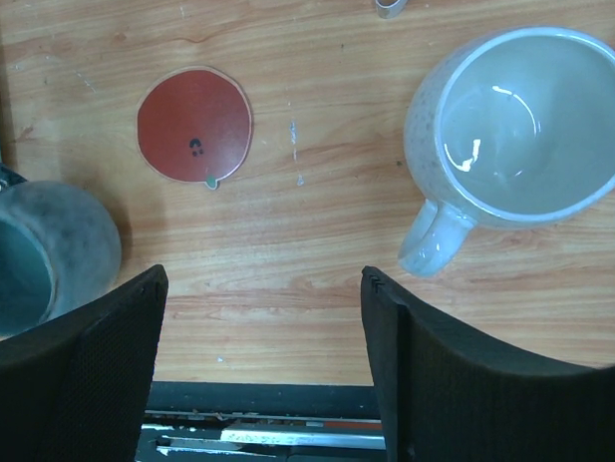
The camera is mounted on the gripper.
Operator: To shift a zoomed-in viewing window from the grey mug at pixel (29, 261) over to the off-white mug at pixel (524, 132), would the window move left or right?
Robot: Right.
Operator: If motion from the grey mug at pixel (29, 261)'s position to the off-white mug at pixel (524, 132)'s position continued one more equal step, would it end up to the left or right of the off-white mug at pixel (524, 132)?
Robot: Right.
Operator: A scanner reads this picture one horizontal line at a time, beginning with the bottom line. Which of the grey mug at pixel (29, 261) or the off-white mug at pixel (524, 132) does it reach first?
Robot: The grey mug.
